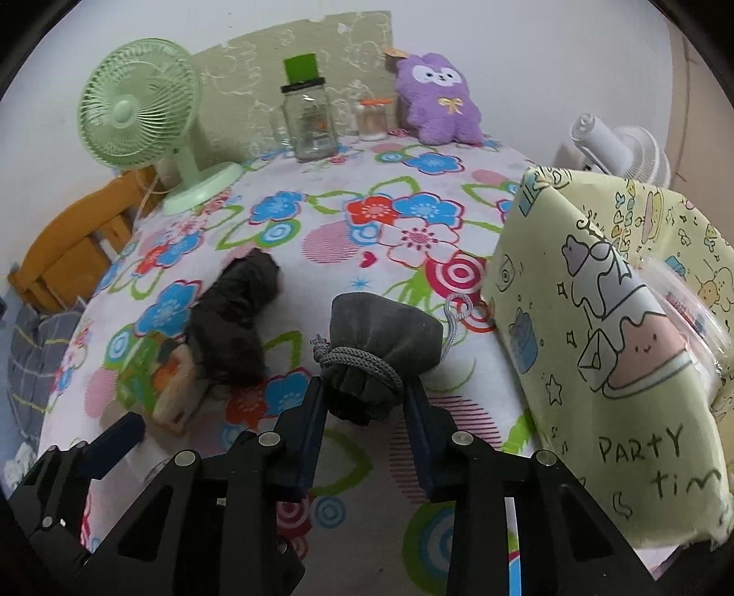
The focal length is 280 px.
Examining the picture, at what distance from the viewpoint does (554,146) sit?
53.8cm

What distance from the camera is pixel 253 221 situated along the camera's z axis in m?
0.299

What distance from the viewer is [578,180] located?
97 mm

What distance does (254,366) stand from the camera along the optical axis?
5.98 inches

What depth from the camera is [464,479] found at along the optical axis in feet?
0.209

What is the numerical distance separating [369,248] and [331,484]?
18.0cm

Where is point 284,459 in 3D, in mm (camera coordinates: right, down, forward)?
(-24, 43, 73)

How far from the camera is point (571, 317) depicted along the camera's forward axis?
0.081 meters

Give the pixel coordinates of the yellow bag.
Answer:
(609, 329)

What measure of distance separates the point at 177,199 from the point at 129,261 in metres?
0.141

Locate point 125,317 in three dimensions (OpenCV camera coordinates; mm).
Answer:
(-264, 3, 229)

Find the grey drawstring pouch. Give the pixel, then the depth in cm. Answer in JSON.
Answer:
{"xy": [380, 340], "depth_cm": 11.7}

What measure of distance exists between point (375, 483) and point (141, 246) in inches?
17.96

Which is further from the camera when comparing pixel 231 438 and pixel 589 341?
pixel 231 438

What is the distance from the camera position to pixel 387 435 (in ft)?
0.443

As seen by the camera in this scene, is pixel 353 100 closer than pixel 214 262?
No

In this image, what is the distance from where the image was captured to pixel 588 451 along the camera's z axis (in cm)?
6.9

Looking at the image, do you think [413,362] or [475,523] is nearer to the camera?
[475,523]
